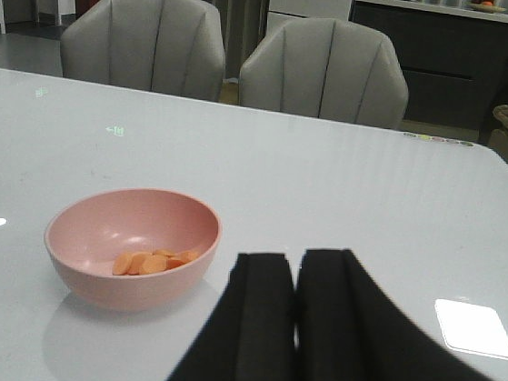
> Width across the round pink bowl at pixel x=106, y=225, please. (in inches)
About 4.6 inches across.
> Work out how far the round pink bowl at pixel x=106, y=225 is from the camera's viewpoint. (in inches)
That's 15.7 inches.
